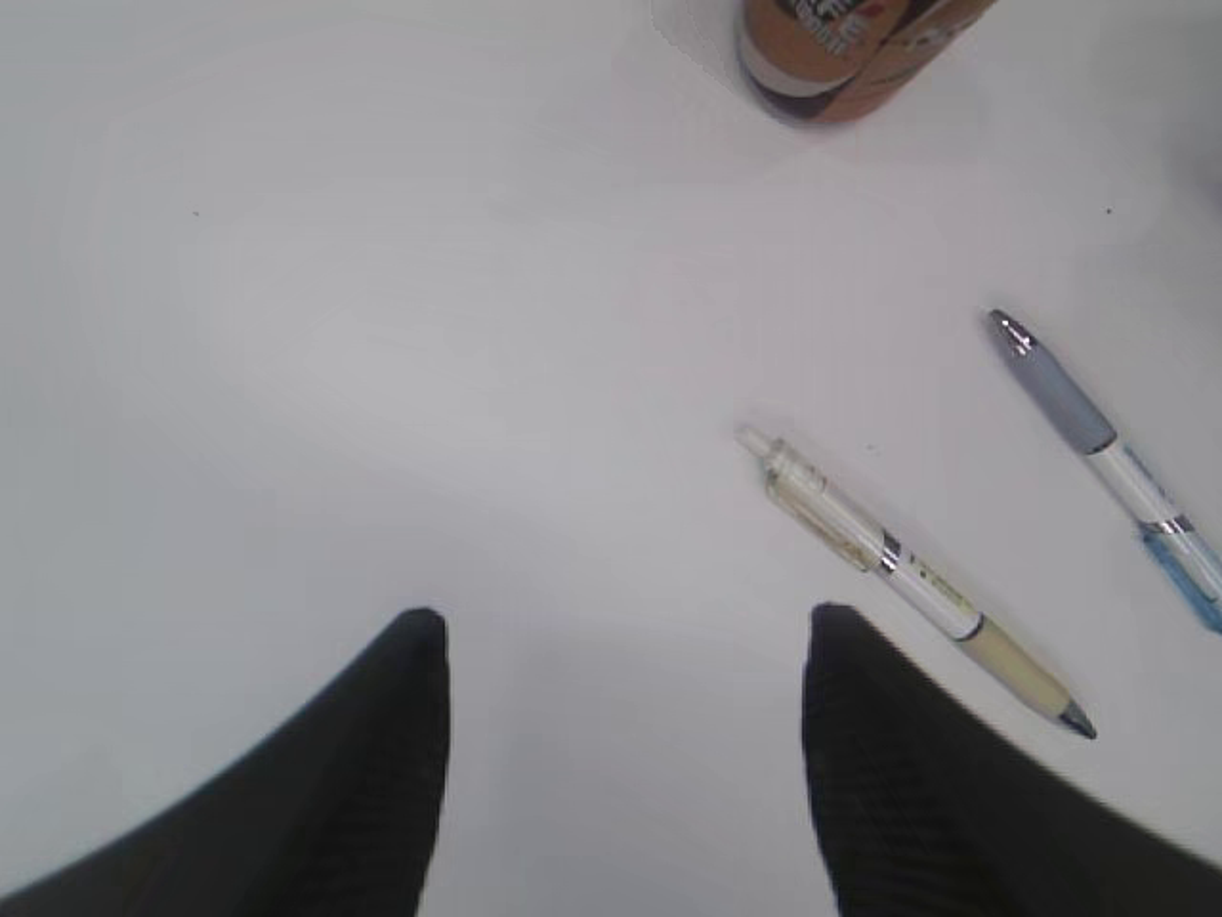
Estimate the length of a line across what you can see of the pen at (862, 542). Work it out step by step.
True size ~ 14.7 cm
Edge pixels: (737, 435), (1091, 739)
Apparent size = sqrt((1091 - 737)**2 + (739 - 435)**2) = 467 px
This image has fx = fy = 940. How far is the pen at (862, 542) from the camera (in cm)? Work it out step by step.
Distance = focal length * true size / apparent size = 940 * 14.7 / 467 = 29.6 cm
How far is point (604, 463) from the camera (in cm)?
28.4
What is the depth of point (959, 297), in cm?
30.7
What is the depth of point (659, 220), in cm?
29.2
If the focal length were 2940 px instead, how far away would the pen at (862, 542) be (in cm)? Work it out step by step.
Distance = focal length * true size / apparent size = 2940 * 14.7 / 467 = 92.5 cm
